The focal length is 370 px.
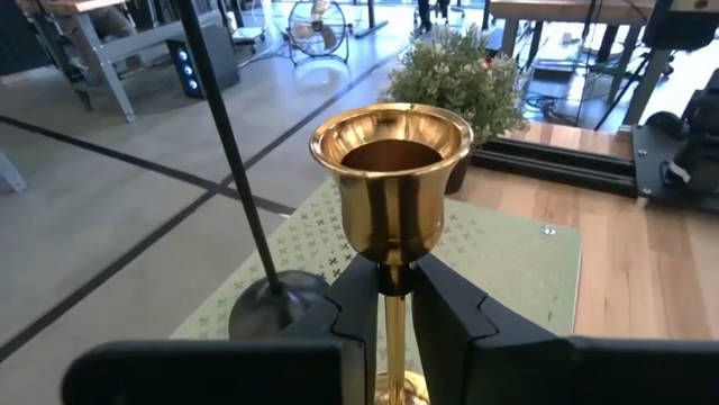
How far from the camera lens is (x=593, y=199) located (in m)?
0.501

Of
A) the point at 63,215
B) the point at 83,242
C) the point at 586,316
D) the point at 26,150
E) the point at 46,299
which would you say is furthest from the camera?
the point at 26,150

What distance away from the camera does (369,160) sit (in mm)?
88

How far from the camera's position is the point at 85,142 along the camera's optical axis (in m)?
2.720

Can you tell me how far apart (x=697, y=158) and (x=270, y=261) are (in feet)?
1.753

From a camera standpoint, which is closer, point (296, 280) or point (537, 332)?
point (537, 332)

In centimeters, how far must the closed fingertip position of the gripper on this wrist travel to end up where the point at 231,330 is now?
14.7

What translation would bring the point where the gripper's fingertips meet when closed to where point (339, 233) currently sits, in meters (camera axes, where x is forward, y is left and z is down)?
(0.178, 0.027, 0.002)

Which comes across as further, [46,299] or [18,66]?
[18,66]

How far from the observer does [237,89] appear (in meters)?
3.315

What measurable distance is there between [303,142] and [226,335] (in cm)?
228.8

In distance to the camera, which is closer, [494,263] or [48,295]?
[494,263]

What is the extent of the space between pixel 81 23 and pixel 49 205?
133.6 cm

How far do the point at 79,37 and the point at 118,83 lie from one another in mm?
372

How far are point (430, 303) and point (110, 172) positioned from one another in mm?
2814

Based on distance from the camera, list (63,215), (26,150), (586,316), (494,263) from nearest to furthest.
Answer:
1. (494,263)
2. (586,316)
3. (63,215)
4. (26,150)

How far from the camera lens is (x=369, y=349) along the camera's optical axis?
64 mm

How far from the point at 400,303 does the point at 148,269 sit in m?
1.856

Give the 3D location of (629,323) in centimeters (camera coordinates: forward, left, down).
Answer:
(35.5, -26.4, 11.5)

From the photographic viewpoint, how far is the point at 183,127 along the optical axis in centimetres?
277.8

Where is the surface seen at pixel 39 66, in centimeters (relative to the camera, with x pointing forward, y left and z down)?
(389.4, 347.7, -151.2)

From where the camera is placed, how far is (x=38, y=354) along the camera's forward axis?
1348 mm

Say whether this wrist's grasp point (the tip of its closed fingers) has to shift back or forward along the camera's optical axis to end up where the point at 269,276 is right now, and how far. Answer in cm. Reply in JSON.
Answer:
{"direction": "forward", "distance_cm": 9.3}

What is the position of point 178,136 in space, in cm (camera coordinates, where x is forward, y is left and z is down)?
(266.1, 135.1, -51.7)

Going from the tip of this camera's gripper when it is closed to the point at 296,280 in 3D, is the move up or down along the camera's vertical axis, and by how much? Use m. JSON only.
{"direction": "down", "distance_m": 0.026}

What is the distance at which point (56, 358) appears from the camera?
133.4cm

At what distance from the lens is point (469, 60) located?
0.400 m
